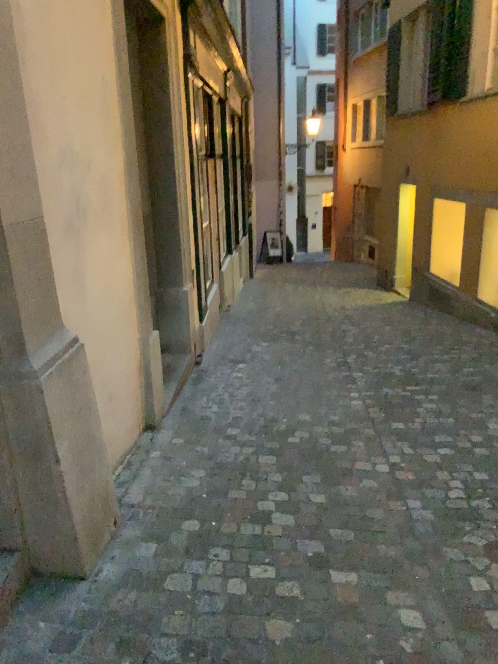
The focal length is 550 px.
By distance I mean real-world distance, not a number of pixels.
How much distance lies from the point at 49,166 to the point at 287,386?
264cm

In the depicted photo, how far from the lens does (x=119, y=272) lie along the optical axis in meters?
2.94

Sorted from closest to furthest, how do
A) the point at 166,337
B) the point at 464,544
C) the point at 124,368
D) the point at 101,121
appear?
the point at 464,544 → the point at 101,121 → the point at 124,368 → the point at 166,337

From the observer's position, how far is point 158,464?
2916mm

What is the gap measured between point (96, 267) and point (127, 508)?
3.65 ft

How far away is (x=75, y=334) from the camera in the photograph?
2.30 meters

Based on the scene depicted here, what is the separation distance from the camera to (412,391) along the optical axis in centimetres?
415

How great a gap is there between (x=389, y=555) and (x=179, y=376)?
2.51m

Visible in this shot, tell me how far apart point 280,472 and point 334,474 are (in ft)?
0.93

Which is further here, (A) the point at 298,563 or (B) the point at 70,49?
(B) the point at 70,49

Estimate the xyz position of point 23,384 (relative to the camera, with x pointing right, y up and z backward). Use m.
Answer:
(-0.73, -0.19, -1.77)

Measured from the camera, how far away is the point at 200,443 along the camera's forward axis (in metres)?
3.19

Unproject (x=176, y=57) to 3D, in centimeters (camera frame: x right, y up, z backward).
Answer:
(-58, 217, -443)

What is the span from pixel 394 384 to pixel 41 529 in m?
3.07

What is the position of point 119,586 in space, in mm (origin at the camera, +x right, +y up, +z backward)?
(-451, -917, -1919)

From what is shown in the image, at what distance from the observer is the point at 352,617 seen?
6.01ft

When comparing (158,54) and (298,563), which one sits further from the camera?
(158,54)

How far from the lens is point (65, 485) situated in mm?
1881

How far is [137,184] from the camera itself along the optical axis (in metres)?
3.24

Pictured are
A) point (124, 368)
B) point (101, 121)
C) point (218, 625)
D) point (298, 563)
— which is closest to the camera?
point (218, 625)

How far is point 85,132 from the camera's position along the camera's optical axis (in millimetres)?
2424

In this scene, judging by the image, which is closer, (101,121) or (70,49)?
(70,49)

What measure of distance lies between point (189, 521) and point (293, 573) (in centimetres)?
54
